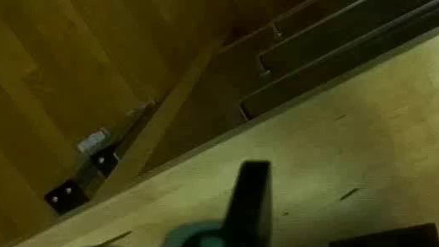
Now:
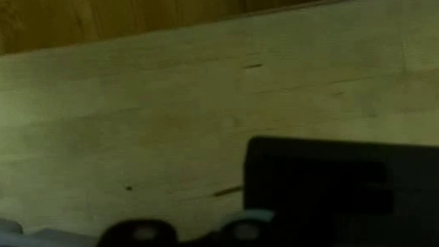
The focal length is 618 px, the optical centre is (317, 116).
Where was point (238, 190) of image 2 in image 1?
[355, 191]
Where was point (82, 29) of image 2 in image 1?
[106, 73]
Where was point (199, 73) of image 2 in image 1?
[308, 133]
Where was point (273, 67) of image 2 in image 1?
[353, 114]
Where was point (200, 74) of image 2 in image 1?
[309, 133]
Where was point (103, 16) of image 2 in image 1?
[119, 55]
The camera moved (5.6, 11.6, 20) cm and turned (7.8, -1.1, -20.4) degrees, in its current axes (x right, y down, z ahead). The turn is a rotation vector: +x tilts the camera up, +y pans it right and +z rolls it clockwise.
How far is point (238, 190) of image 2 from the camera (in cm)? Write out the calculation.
Same point in image 1: (355, 191)
Lens distortion: small
Corrected for the turn = (355, 191) rotated by (-7.8, 1.1, 20.4) degrees = (323, 288)
Parallax in y = 288 − 190 = 98 px
Pixels from centre = 288 − 116 = 172 px
Depth = (focal length × move down − pixels from centre × move ahead) ÷ parallax = (618 × 11.6 − 172 × 20) ÷ 98 = (7168.8 − 3440) ÷ 98 = 3728.8 ÷ 98 = 38.0 cm
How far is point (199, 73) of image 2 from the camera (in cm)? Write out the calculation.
Same point in image 1: (308, 133)
Lens distortion: small
Corrected for the turn = (308, 133) rotated by (-7.8, 1.1, 20.4) degrees = (299, 214)
Parallax in y = 214 − 73 = 141 px
Pixels from centre = 214 − 116 = 98 px
Depth = (focal length × move down − pixels from centre × move ahead) ÷ parallax = (618 × 11.6 − 98 × 20) ÷ 141 = (7168.8 − 1960) ÷ 141 = 5208.8 ÷ 141 = 36.9 cm
